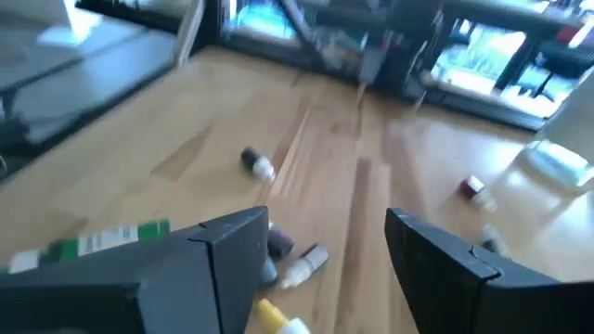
Q1. Give the two-axis move, ignoring depth, that centers the gripper on the bottle located at (312, 259).
[a] left by 0.3 centimeters, down by 10.3 centimeters
[b] left by 0.3 centimeters, up by 10.3 centimeters
A1. [a] left by 0.3 centimeters, down by 10.3 centimeters

Q2. how far till the fingertips are even with the bottle located at (312, 259)
[a] 23.1 centimeters
[b] 11.1 centimeters
A2. [b] 11.1 centimeters

